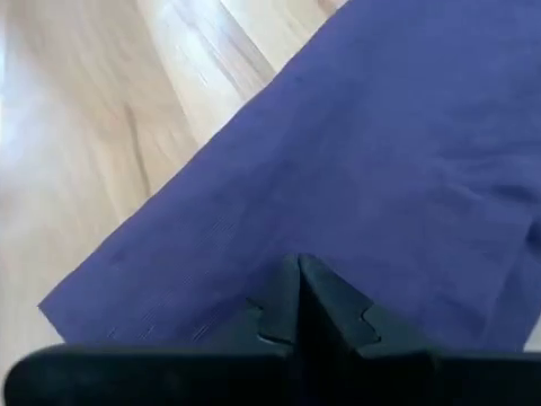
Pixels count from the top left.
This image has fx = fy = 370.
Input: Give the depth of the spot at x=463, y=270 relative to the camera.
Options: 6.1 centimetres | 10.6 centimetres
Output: 10.6 centimetres
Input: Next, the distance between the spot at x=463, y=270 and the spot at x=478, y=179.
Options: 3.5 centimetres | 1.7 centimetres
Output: 3.5 centimetres
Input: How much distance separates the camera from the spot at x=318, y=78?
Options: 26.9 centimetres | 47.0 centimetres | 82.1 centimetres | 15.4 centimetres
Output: 15.4 centimetres
